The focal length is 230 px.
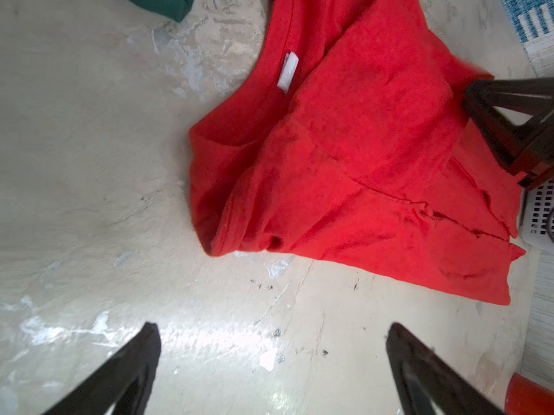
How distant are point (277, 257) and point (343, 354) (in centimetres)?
13.1

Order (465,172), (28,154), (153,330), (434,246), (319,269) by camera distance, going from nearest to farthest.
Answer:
(153,330)
(28,154)
(319,269)
(434,246)
(465,172)

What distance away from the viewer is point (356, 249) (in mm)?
219

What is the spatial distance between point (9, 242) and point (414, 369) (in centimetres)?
18.2

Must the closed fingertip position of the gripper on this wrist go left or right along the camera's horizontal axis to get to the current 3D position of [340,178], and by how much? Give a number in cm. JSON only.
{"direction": "right", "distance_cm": 5.3}

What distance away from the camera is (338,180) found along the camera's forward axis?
0.19 m

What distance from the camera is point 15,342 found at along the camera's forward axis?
115 mm

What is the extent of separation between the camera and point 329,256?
0.681 ft

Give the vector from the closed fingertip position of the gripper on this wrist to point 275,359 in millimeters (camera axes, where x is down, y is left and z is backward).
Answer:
(70, 0, -101)

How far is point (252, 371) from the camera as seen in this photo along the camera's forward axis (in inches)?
7.34

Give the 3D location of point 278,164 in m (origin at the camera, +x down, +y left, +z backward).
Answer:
(-0.027, -0.001, -0.154)

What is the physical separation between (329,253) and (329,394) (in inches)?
5.37

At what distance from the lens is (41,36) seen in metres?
0.11

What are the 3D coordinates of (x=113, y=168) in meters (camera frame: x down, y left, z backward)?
(-0.021, 0.093, -0.130)

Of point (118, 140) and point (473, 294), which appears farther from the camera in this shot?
point (473, 294)

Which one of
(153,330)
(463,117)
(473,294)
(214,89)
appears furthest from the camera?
(473,294)

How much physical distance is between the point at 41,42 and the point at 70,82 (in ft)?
0.06

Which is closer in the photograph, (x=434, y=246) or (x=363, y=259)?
(x=363, y=259)

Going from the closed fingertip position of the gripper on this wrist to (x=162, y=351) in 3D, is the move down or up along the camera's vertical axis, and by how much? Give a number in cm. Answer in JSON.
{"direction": "down", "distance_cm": 3.8}

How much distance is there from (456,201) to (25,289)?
430 millimetres

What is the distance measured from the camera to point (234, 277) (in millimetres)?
172

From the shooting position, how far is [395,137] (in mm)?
222

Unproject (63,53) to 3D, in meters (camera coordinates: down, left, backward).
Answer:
(-0.074, 0.109, -0.115)

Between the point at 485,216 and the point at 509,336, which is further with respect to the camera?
the point at 509,336

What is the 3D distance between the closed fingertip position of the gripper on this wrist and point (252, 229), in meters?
0.07

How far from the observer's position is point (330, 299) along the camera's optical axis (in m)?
0.22
